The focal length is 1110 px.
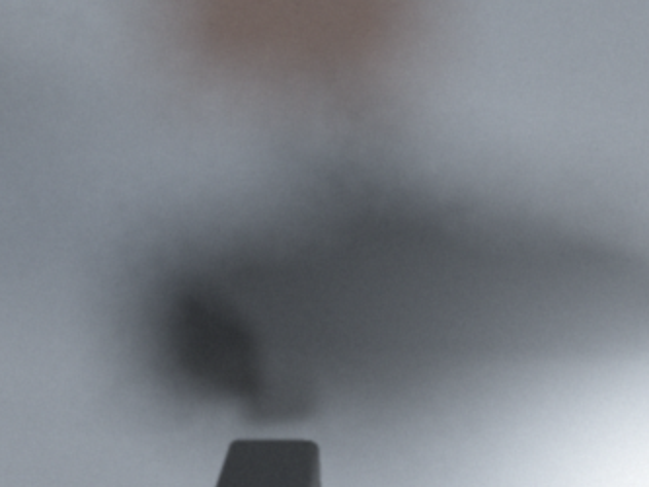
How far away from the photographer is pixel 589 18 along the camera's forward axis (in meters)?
0.12

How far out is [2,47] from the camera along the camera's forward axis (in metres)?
0.12

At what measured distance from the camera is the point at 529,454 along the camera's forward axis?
0.412 ft

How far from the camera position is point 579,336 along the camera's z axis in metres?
0.12

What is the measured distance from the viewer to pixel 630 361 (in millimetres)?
124

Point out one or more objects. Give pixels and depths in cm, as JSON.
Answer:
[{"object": "tray", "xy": [484, 256], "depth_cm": 12.1}]

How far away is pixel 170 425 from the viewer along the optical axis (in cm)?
12.4

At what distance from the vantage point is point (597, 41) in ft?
0.38

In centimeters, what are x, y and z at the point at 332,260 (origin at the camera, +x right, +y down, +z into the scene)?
(0.1, 0.2, 12.1)

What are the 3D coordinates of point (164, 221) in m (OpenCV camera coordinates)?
(-0.017, -0.002, 0.119)

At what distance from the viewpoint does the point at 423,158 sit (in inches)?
4.67
